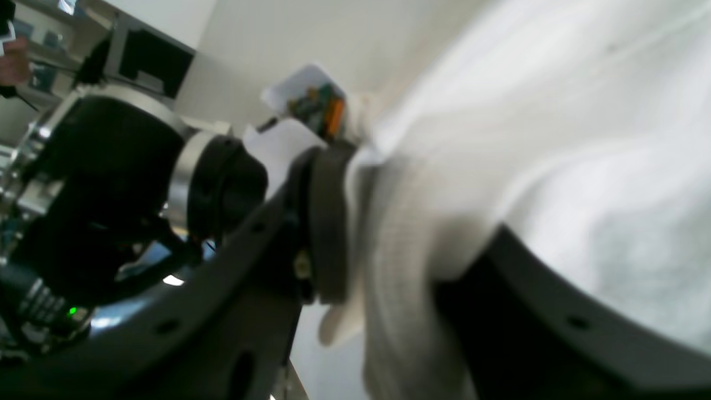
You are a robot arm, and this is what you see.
1. Straight-line distance, the spot at pixel <365, 68> to the spot at pixel <374, 48> (cm)?
The 3D distance between the spot at pixel <365, 68> and the spot at pixel <374, 48> comes to 1.9 cm.
2. Please identify which of the spot at pixel <235, 90> and the spot at pixel <291, 41> is nearest the camera.
The spot at pixel <235, 90> and the spot at pixel <291, 41> differ in depth, and the closer of them is the spot at pixel <291, 41>.
3. Is the spot at pixel <365, 68> at less than 20 cm from the camera? Answer yes or no.
No.
4. Please give distance of the spot at pixel <388, 27> from the spot at pixel <291, 41>. Report lengths in cm.
A straight line from the spot at pixel <388, 27> to the spot at pixel <291, 41> would be 15.8 cm long.
5. How far away does the spot at pixel <388, 27> sit from the point where this was shot (cm)?
Along the camera's viewing axis, the spot at pixel <388, 27> is 30.8 cm out.
